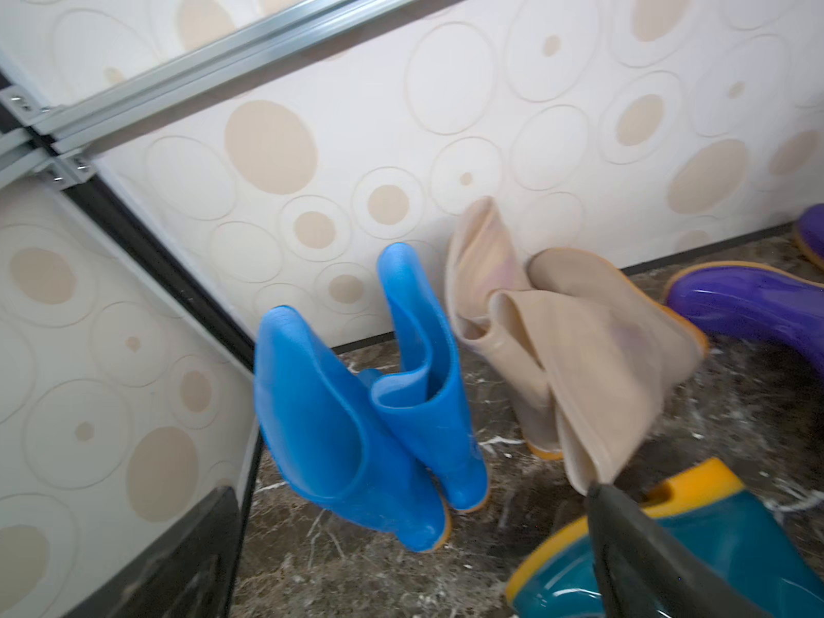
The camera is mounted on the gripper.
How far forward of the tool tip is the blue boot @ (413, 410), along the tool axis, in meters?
0.088
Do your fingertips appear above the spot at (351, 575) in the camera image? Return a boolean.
True
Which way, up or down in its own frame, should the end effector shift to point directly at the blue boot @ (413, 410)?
down
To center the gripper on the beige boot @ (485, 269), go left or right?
right
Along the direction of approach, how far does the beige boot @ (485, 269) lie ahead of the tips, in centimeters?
23.5
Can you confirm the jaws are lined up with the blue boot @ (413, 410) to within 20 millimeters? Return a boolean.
False
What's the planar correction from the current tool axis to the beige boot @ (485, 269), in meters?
right by 0.068, down by 0.025
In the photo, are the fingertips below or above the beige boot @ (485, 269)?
Below
